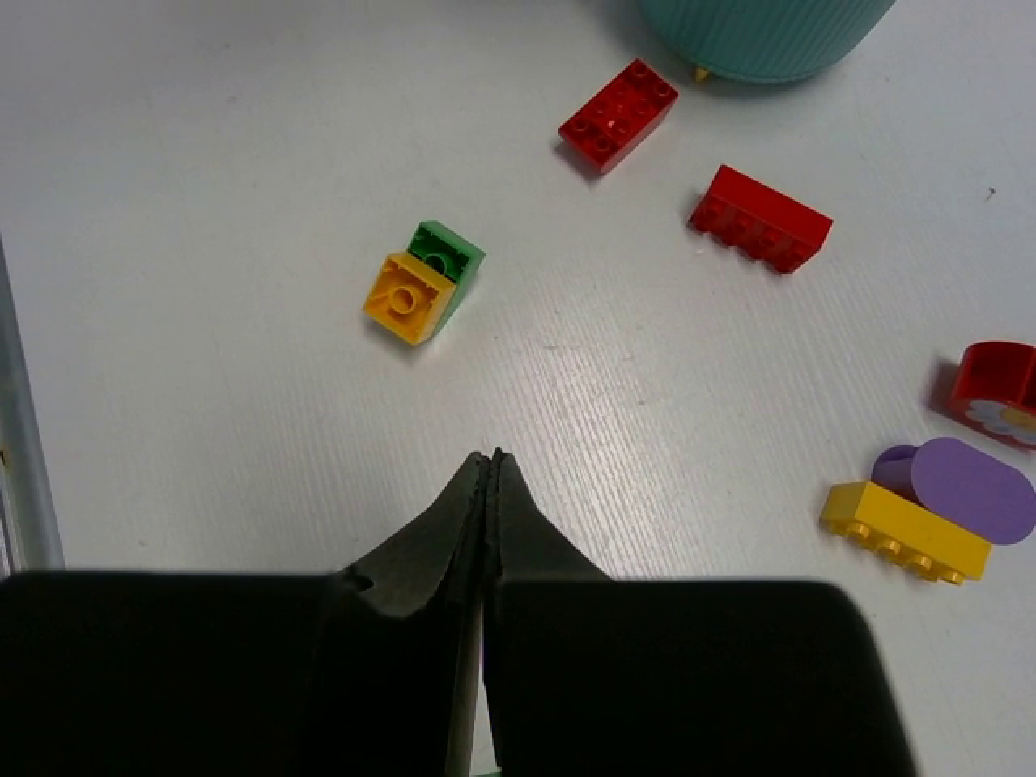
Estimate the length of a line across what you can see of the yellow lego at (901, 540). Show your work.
Real size: about 2.8 cm
Edge pixels: (892, 560), (919, 507)
Size in pixels = sqrt((919 - 892)^2 + (560 - 507)^2) = 59 px
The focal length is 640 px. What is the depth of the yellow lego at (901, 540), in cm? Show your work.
Depth = focal length * real size / size in pixels = 640 * 2.8 / 59 = 30.4 cm
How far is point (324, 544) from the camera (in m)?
0.307
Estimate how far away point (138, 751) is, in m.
0.029
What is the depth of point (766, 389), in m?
0.332
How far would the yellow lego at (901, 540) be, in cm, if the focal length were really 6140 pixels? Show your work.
Depth = focal length * real size / size in pixels = 6140 * 2.8 / 59 = 291.4 cm
